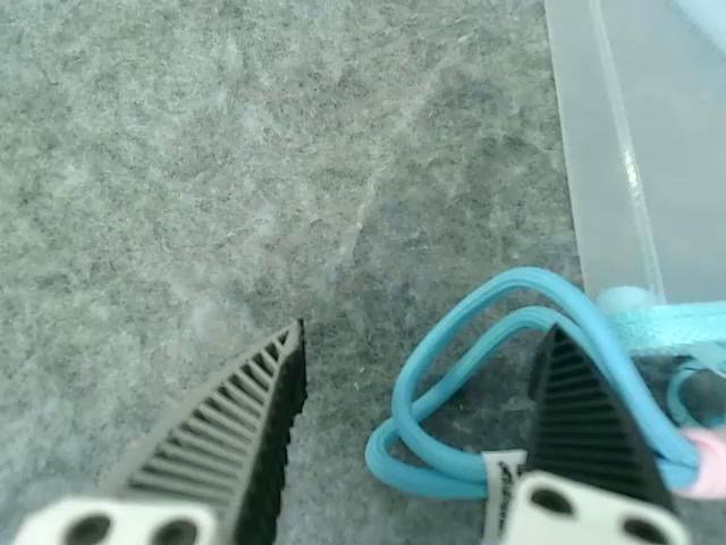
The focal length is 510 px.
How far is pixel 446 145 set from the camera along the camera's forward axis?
0.18 meters

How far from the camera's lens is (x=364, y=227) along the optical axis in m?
0.18

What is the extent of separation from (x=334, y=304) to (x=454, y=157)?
68 mm

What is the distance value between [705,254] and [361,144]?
0.12 metres

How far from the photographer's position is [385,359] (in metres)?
0.17

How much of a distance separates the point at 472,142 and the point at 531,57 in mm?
40

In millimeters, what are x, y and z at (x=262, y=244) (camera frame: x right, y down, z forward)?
(-35, -11, 183)

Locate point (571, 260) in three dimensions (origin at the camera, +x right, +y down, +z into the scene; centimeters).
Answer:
(7.1, -0.5, 17.3)

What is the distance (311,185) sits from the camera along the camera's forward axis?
186mm

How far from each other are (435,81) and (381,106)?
2.2 centimetres

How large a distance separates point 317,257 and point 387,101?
64 millimetres

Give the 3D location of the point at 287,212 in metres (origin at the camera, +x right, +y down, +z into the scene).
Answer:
(-0.027, -0.023, 0.185)

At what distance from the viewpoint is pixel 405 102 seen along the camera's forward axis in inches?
7.48

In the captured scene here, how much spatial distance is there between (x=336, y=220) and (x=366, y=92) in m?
0.05

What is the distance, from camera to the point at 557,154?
7.14 inches

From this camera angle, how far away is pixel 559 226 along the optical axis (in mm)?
176

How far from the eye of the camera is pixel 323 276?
0.18 meters

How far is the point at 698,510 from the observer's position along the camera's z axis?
0.487ft
